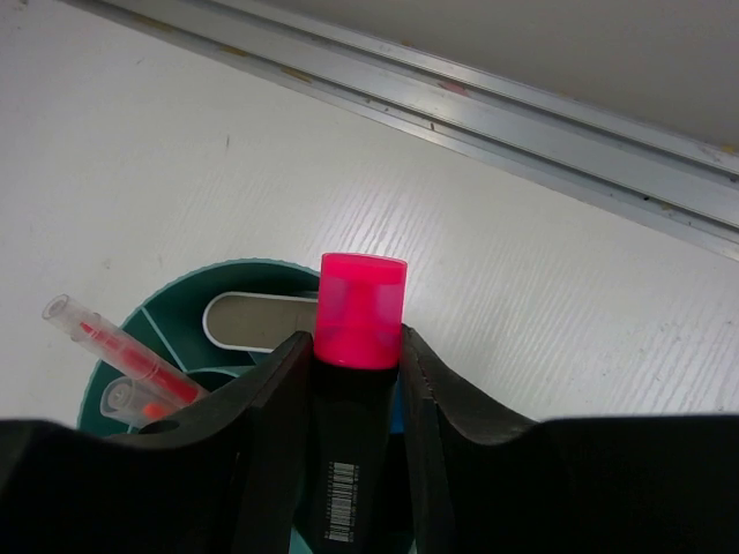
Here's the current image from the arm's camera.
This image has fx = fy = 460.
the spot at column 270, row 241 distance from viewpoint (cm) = 29
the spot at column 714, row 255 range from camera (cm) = 24
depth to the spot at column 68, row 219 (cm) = 32
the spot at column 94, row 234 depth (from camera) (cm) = 32
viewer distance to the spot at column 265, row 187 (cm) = 30
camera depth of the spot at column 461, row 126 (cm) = 30
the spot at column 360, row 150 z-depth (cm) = 29
